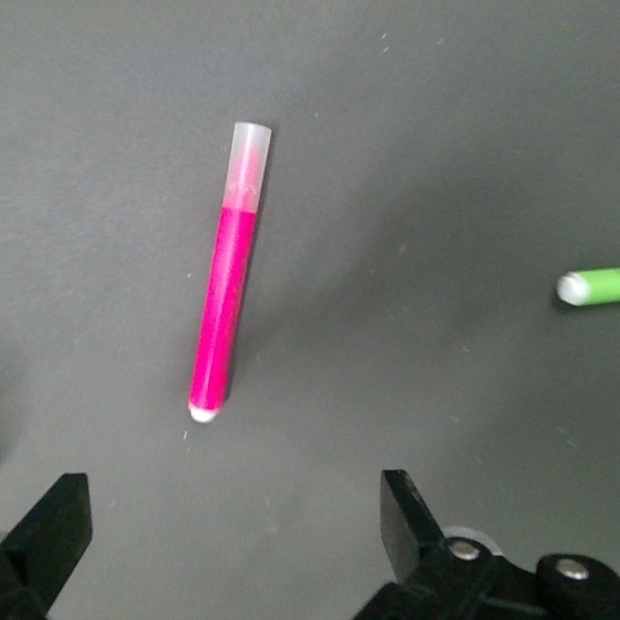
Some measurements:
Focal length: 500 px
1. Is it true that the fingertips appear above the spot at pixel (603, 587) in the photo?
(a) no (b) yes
(b)
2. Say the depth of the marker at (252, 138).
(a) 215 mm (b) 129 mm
(a)
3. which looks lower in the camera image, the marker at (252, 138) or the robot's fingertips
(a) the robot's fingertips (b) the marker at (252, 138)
(a)
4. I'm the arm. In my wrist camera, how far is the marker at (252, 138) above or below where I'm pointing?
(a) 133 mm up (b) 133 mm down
(a)
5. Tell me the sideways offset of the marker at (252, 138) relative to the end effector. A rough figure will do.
3 mm right
